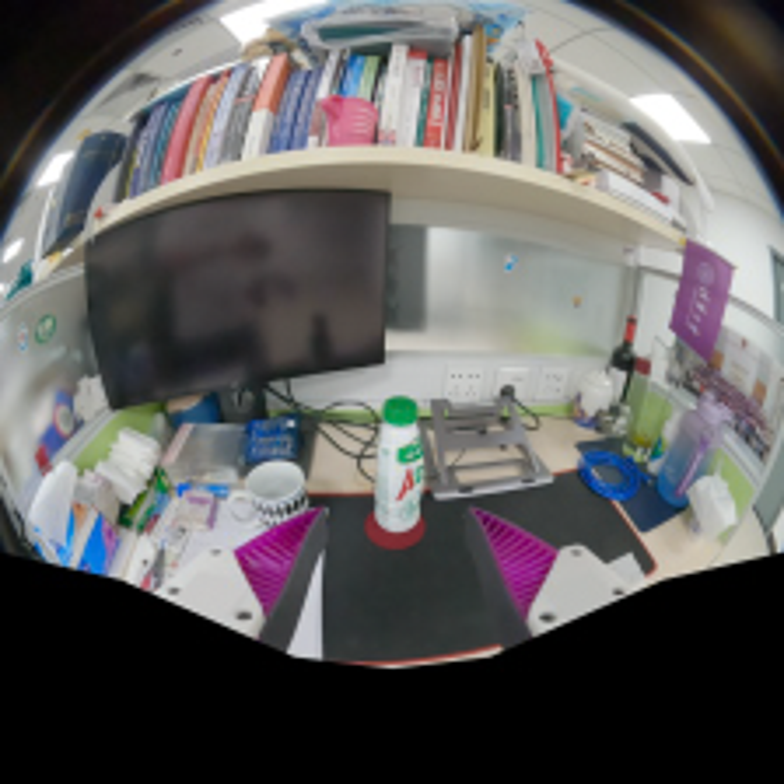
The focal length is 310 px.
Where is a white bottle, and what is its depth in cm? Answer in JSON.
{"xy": [400, 474], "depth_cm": 35.9}
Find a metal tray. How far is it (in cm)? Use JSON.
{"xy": [481, 449], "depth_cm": 58.5}
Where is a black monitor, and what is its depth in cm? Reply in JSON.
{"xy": [239, 292], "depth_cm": 41.4}
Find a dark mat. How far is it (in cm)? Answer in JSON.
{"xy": [393, 589], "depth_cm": 32.3}
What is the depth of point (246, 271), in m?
0.40
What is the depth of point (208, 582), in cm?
6.7
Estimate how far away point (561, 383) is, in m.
0.67
